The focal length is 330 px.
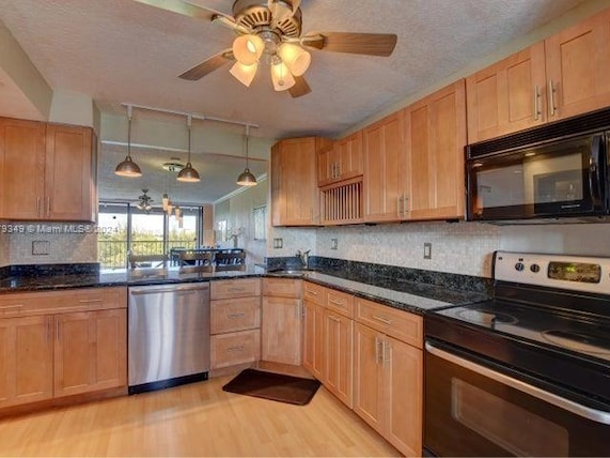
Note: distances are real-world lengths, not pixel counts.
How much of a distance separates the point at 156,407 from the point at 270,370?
0.98 m

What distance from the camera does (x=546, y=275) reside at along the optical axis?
162cm

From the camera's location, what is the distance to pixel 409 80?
233 cm

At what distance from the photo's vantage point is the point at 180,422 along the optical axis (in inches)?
87.2

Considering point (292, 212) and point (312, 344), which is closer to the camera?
point (312, 344)

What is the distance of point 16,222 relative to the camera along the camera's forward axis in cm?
273

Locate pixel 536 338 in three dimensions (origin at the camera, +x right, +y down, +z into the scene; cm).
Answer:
(87, 41, 121)

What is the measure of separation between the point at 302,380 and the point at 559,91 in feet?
8.61

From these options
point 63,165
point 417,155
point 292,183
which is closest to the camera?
point 417,155

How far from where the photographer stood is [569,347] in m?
1.12

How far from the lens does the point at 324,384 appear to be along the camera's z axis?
8.29 ft

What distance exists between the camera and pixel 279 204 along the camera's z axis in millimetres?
3446

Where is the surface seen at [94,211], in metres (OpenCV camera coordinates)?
(-1.76, -0.15, 2.80)

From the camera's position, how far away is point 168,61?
2.11 metres

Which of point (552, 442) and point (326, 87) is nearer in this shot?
point (552, 442)

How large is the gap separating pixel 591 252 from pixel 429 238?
0.99 m

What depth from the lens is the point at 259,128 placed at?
11.0 feet

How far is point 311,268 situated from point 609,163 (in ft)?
9.05

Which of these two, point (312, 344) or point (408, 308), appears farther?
point (312, 344)

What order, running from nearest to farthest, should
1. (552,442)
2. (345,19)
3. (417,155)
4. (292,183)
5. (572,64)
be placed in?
(552,442), (572,64), (345,19), (417,155), (292,183)

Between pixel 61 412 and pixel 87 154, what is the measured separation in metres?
1.91

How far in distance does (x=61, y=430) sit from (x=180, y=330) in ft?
2.97

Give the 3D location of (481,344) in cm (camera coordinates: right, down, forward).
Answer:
(73, 48, 135)
